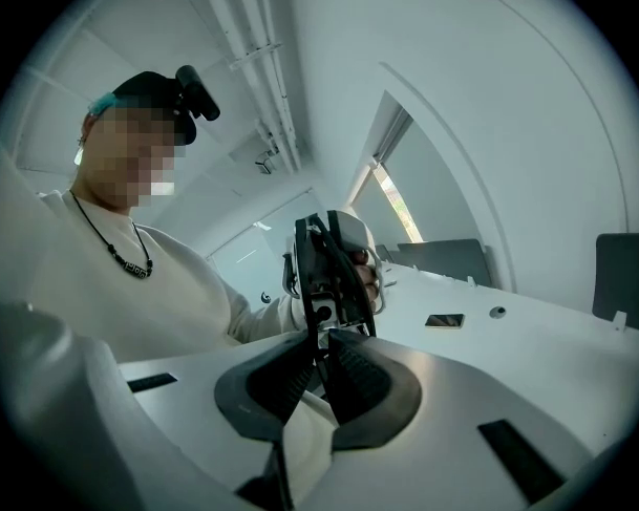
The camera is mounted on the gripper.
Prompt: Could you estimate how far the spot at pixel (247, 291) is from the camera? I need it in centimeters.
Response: 255.9 cm

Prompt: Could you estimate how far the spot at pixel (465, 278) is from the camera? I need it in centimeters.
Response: 61.7 cm

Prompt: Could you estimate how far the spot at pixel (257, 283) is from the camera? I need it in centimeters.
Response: 255.0 cm

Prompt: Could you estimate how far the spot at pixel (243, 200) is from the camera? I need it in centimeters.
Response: 247.5 cm

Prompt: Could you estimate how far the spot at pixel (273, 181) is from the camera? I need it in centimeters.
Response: 246.0 cm

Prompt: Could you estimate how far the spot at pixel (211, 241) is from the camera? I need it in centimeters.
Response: 251.7 cm

